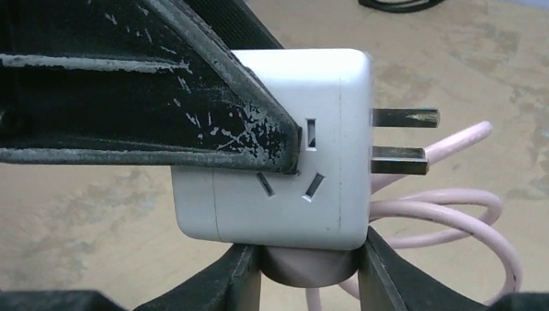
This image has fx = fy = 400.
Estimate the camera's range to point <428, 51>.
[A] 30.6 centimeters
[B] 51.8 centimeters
B
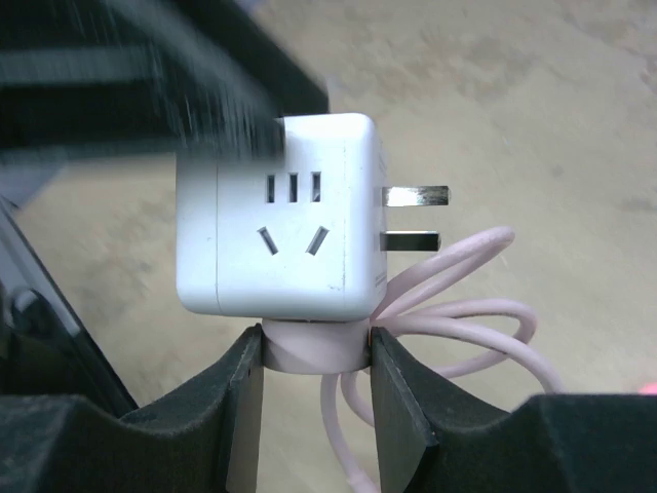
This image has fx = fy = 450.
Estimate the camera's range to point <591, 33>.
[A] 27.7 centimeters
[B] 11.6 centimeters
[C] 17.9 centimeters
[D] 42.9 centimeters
D
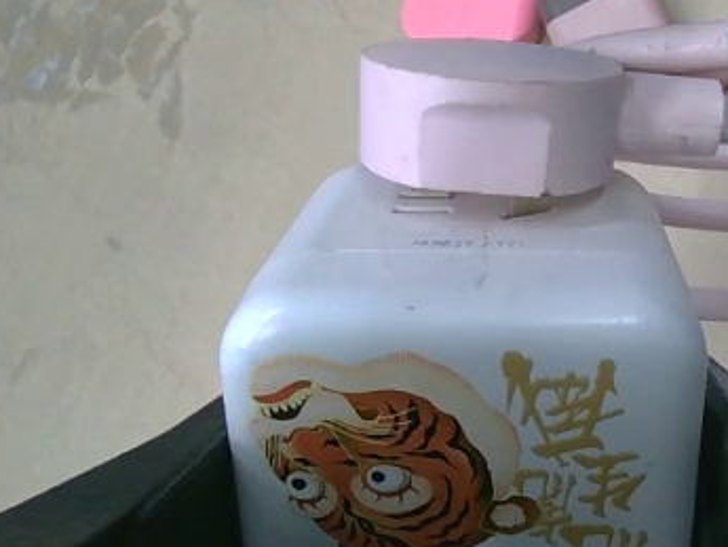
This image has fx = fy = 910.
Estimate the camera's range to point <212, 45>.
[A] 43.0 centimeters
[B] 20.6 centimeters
A
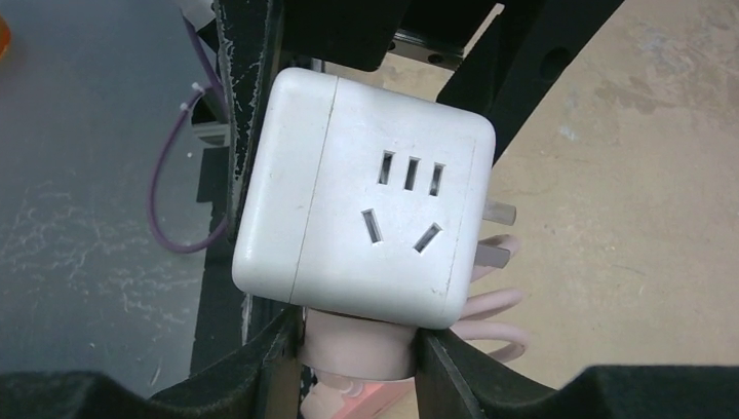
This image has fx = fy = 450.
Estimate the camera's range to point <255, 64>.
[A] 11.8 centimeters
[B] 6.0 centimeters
A
